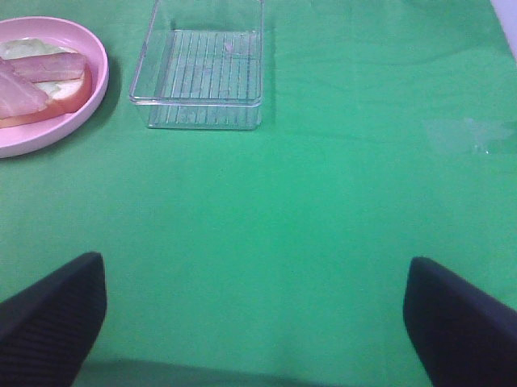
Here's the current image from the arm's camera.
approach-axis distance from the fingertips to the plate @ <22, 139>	31 centimeters
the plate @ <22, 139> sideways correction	left by 23 centimeters
